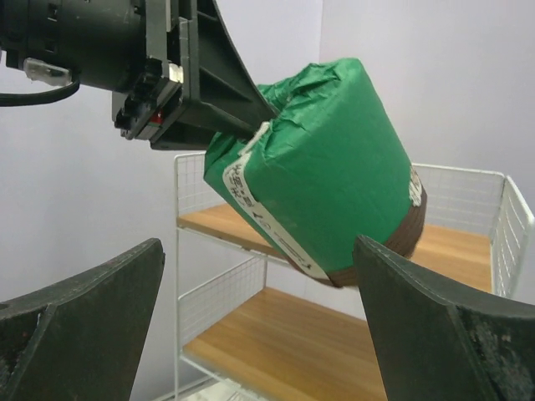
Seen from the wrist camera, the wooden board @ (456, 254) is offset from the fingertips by 7.2 inches to the right.
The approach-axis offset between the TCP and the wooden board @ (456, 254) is 3.1 inches.
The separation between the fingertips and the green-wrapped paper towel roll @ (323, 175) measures 2.0 inches.
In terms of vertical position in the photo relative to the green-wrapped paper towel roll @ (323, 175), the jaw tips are further down.
